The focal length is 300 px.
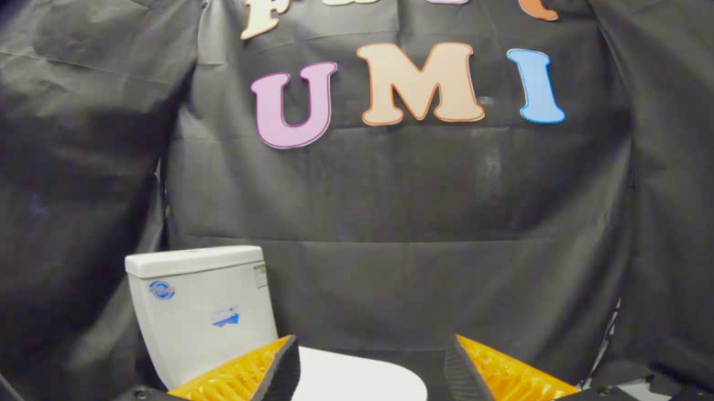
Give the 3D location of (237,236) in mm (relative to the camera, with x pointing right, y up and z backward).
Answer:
(-376, -123, -886)

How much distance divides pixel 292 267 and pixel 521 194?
27.61 inches

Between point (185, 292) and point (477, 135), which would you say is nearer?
point (185, 292)

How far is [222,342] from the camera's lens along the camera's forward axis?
1.985 ft

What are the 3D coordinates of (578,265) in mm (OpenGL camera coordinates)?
(638, -203, -674)

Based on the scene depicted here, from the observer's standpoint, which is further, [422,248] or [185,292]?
[422,248]

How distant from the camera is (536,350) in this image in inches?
26.22

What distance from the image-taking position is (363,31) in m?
0.80

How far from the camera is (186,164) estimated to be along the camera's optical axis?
0.89 meters

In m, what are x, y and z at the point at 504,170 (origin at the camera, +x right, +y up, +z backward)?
(0.395, 0.100, -0.740)

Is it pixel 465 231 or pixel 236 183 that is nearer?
pixel 465 231

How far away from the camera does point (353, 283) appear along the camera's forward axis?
82.3cm

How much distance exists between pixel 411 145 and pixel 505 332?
2.218 ft

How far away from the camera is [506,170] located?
73.9 cm

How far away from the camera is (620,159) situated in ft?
2.17

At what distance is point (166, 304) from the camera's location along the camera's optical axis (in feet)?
1.64

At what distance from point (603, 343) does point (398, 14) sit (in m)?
1.42

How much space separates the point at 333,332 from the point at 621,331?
3.115 ft

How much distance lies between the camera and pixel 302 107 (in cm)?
85.6

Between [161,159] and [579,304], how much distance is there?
147.2 cm

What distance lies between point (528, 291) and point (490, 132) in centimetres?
52.7
